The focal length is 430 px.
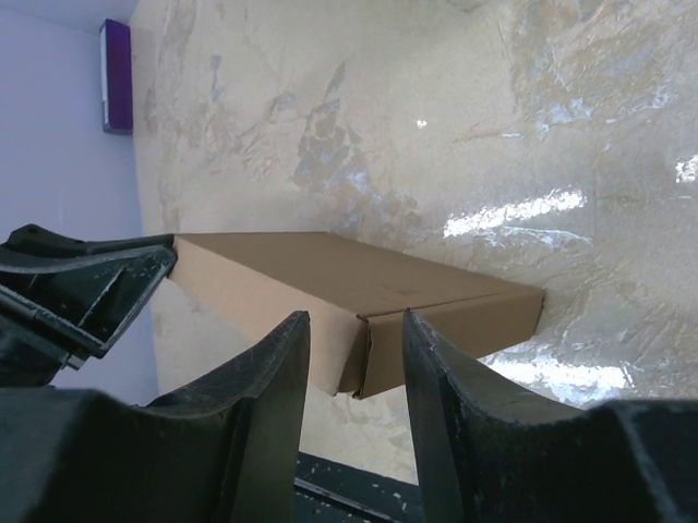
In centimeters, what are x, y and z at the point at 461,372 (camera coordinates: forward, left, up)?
(9.0, -2.2, -2.2)

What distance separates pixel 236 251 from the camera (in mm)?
259

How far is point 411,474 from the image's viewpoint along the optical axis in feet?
1.057

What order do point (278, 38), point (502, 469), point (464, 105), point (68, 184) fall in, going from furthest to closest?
point (68, 184)
point (278, 38)
point (464, 105)
point (502, 469)

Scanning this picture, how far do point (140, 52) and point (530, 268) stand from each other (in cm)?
77.3

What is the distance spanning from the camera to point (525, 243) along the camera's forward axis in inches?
9.72

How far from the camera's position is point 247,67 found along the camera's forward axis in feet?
1.531

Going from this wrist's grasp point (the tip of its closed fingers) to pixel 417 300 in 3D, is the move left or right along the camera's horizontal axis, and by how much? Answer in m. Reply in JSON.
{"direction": "right", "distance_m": 0.027}

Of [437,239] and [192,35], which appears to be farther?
[192,35]

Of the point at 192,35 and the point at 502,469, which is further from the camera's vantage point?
the point at 192,35

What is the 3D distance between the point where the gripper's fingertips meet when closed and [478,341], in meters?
0.081

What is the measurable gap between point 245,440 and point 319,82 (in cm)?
36.5

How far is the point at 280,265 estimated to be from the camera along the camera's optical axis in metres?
0.230

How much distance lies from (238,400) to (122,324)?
0.853 ft

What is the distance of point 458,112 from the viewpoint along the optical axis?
274 millimetres

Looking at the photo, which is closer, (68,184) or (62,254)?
(62,254)

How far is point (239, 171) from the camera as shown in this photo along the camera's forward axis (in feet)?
1.608

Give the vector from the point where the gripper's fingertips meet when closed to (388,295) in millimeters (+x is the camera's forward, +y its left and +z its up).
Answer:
(38, -15, 6)

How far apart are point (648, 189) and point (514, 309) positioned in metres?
0.084

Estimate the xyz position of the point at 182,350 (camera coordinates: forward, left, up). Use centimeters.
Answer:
(65.4, 26.8, -12.6)

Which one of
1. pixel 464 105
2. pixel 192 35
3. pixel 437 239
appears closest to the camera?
pixel 464 105

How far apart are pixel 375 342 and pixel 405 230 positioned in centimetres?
16.9

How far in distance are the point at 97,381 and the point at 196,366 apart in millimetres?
248

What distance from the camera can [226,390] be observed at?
79mm

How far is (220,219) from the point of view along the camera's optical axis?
1.742 feet

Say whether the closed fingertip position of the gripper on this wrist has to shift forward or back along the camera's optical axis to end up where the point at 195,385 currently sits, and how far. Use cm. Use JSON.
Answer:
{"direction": "back", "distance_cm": 6.7}

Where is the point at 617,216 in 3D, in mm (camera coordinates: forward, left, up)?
(210, -129, 26)
